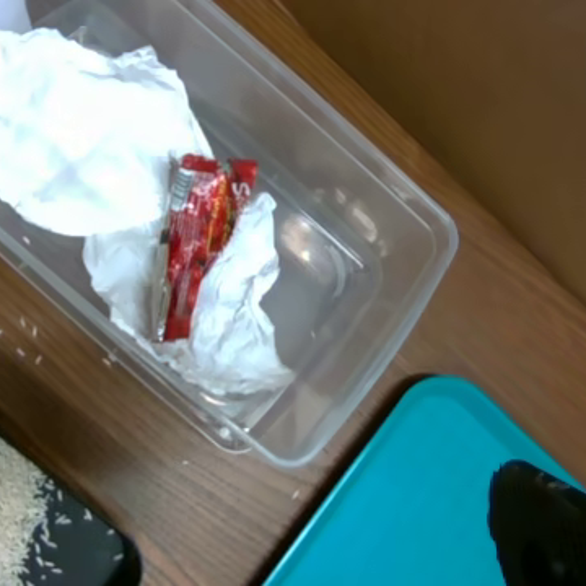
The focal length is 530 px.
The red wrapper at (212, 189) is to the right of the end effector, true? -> no
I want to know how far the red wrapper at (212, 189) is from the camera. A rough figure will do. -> I'd say 0.36 m.
